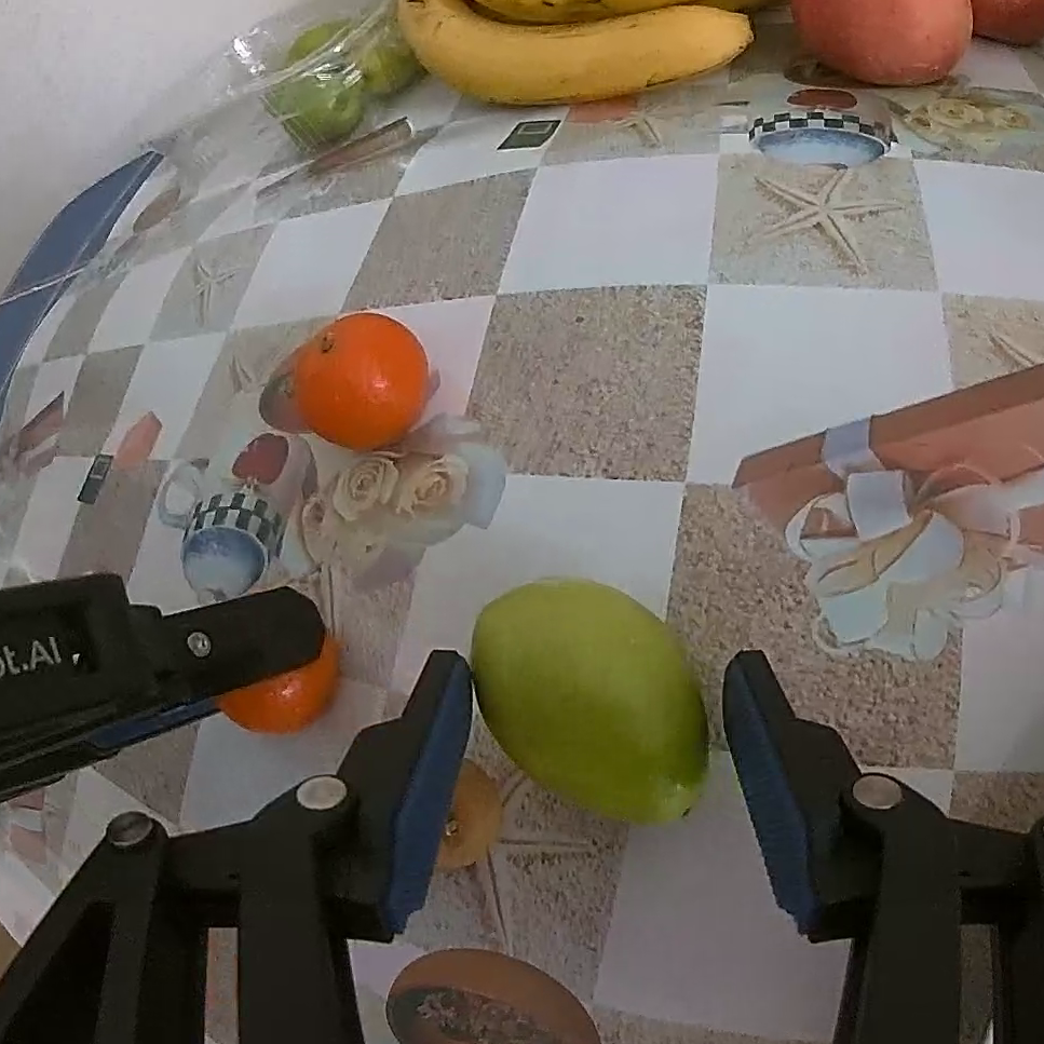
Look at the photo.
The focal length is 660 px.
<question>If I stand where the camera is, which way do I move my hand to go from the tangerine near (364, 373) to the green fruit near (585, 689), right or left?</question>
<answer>right</answer>
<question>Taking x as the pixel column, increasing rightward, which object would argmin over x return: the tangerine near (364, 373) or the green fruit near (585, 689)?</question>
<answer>the tangerine</answer>
